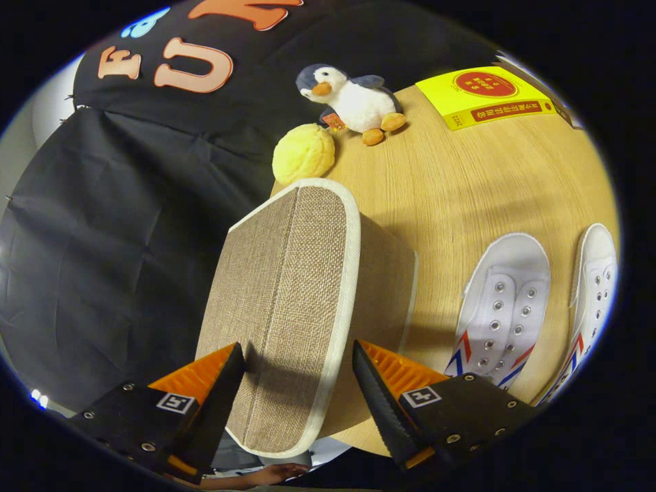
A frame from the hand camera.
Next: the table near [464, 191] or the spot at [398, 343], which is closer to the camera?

The spot at [398, 343].

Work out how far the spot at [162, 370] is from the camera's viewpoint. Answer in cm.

62.8 cm.

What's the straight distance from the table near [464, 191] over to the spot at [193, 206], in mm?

1046 mm.

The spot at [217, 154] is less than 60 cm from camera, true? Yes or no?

No.

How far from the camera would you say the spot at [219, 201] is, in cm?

99.4 cm.

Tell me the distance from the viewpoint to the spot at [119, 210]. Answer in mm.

645 mm.

